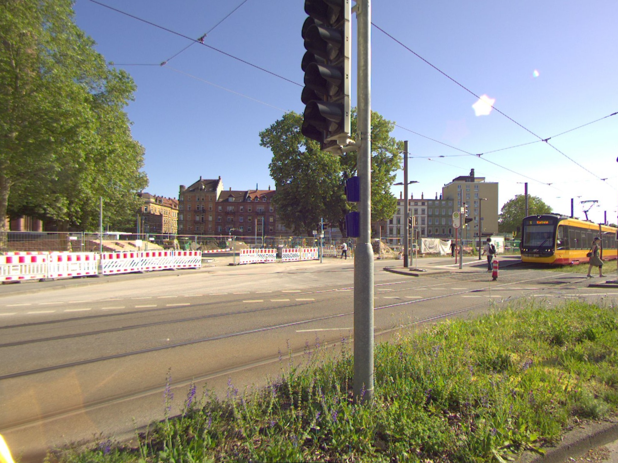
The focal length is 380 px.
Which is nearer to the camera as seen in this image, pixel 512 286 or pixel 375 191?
pixel 512 286

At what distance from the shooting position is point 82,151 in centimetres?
2494

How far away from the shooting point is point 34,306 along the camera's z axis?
846 centimetres

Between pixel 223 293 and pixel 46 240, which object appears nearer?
pixel 223 293

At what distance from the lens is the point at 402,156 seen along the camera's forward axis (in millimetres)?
22532

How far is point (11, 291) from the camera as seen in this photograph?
1129cm

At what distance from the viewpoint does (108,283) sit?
13.6 metres

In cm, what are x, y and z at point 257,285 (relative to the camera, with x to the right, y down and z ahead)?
(-167, 168, 1228)

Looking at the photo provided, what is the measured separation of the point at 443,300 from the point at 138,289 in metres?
8.88

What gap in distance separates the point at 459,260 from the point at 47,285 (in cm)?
2352

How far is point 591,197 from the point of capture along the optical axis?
1389 inches

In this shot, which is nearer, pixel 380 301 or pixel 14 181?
pixel 380 301

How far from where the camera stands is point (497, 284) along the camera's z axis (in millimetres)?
13221

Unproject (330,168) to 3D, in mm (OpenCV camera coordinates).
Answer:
(2601, -7568, 47242)

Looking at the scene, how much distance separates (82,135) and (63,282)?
1719 cm

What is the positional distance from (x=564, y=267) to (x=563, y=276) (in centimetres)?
636

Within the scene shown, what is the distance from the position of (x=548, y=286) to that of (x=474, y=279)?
2.56 m

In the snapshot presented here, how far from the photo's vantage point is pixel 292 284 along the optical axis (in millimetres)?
12601

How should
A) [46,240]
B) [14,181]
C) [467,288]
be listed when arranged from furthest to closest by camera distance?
[46,240] > [14,181] > [467,288]

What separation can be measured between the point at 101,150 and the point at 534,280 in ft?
90.3

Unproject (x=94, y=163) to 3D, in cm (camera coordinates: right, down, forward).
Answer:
(-1532, -466, 2713)

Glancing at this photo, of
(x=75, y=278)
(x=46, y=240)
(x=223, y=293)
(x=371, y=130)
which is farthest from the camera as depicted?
(x=46, y=240)

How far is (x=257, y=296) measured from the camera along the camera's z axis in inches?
387
